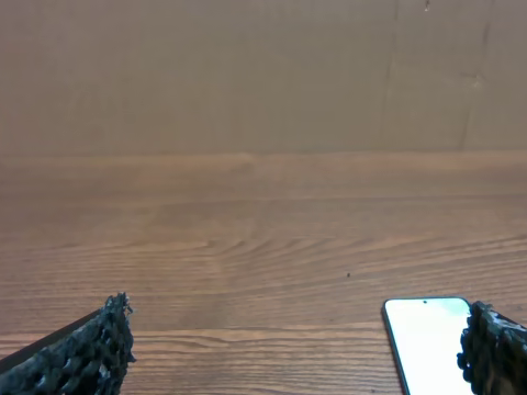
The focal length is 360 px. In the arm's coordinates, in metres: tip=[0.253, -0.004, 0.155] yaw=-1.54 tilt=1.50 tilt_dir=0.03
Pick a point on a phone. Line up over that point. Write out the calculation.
Phone: pixel (426, 322)
Where the gripper would land: below the picture
Offset right in the picture ≈ 0.107 m
Offset up in the picture ≈ 0.138 m
Picture right, in the arm's axes = (cos(yaw), sin(yaw)) = (cos(-1.54), sin(-1.54)) = (0.031, -1.000)
Picture up, in the arm's axes = (-sin(yaw), cos(yaw)) = (1.000, 0.031)
Move = offset right × picture right + offset up × picture up = 0.107 × (0.031, -1.000) + 0.138 × (1.000, 0.031) = (0.141, -0.103) m
Goal = tip + move = (0.253, -0.004) + (0.141, -0.103) = (0.394, -0.107) m
Distance to move = √(0.141² + (-0.103)²) = 0.175 m
Lined up already (within 0.02 m)? 0.175 ≥ 0.02, so no
